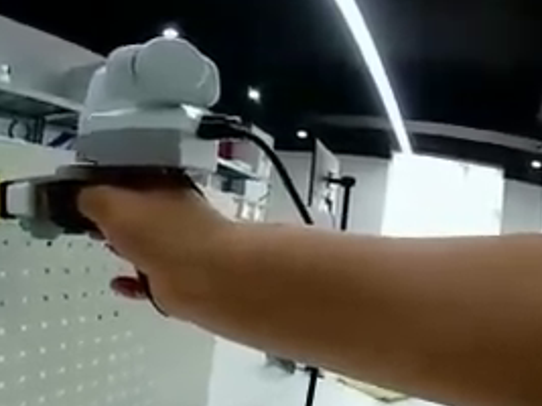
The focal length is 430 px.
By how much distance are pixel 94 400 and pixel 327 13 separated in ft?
11.481

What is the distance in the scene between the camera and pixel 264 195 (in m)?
5.390

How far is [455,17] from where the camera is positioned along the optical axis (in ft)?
9.688

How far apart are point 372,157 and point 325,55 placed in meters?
2.134

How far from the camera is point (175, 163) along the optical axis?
234mm

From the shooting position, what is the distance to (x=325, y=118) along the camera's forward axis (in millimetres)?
5960

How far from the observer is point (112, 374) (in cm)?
44.2

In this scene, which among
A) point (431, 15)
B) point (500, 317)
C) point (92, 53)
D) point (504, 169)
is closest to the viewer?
point (500, 317)

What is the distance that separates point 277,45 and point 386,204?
2.804 meters

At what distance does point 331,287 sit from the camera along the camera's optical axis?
192 millimetres

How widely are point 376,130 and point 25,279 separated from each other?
5.965 metres

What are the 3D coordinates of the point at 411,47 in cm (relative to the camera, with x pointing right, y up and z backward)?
(128.7, 147.6, -362.3)

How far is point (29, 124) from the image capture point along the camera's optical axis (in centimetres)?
284.2

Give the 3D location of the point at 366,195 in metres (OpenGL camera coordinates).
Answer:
(1.296, 0.137, -5.793)

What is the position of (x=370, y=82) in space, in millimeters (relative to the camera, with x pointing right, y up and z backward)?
(1108, 1376, -4567)

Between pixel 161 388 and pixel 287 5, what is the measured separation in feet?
10.941

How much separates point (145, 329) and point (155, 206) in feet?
1.046

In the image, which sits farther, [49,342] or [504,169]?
[504,169]

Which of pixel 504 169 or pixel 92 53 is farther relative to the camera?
pixel 504 169

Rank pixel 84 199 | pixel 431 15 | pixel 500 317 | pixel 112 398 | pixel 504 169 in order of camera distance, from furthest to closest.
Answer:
pixel 504 169 > pixel 431 15 > pixel 112 398 > pixel 84 199 > pixel 500 317

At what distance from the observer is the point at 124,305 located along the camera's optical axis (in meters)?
0.461

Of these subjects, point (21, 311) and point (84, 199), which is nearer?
point (84, 199)

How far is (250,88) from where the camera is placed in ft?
16.494
